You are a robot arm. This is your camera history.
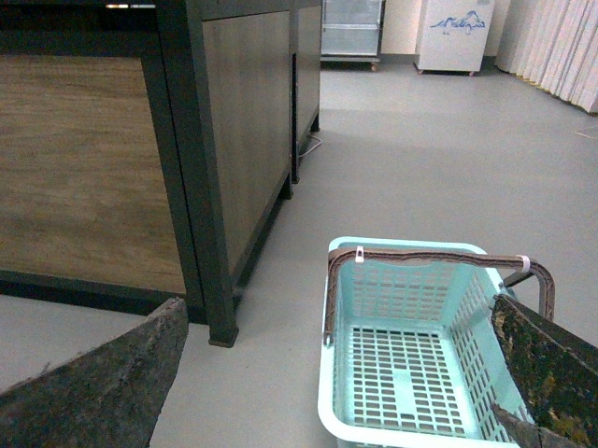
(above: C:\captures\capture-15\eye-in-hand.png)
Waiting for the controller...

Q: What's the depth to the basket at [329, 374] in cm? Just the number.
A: 46.1
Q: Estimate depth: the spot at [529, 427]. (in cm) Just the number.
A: 8.4
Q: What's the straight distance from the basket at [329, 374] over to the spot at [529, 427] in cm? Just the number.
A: 40.1
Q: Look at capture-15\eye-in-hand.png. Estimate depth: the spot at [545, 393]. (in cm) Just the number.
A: 8.0
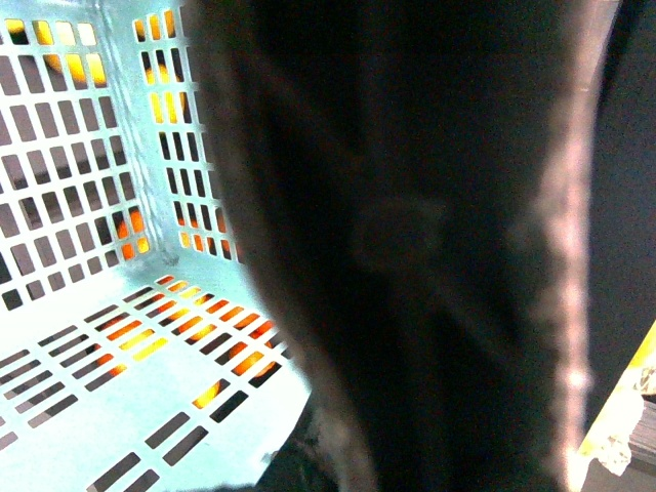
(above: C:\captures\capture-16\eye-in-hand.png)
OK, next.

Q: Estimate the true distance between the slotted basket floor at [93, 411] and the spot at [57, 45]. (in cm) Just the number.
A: 22.4
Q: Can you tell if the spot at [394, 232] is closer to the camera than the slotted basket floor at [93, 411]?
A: Yes.
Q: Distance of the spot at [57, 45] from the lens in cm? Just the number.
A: 25.6
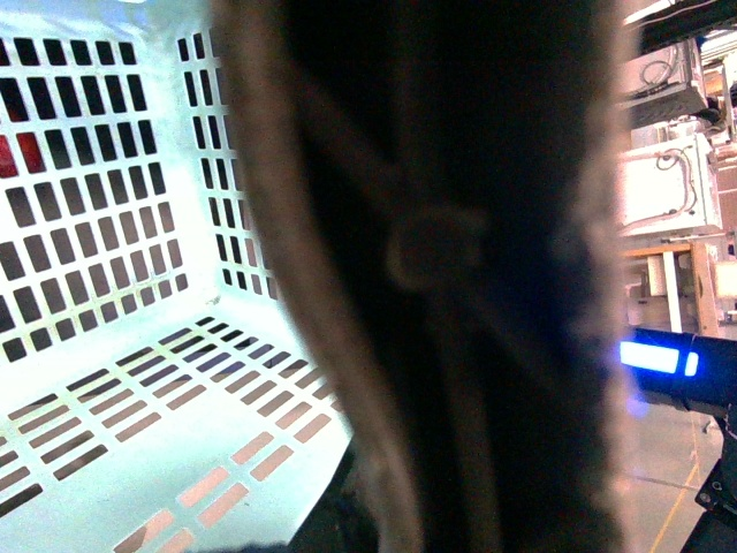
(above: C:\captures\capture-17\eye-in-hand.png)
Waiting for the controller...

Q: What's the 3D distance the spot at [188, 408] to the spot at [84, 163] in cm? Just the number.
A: 15.7
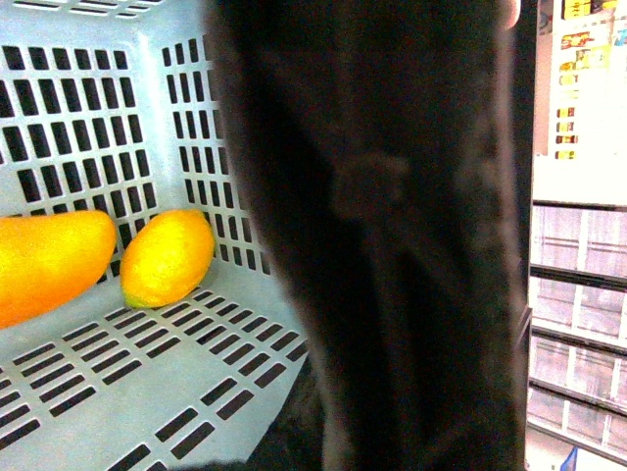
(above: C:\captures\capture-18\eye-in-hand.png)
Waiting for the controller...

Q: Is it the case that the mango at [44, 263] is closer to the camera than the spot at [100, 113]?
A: Yes.
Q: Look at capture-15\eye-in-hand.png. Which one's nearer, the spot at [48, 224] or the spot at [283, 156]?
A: spot at [48, 224]
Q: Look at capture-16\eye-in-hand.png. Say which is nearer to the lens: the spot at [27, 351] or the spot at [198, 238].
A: spot at [27, 351]
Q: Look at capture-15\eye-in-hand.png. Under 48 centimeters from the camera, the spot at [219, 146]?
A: No.
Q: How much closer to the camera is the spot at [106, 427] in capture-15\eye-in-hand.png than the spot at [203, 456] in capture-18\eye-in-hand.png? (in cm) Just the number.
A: 12.2
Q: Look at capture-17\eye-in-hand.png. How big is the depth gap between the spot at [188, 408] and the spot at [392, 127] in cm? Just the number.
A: 18.7
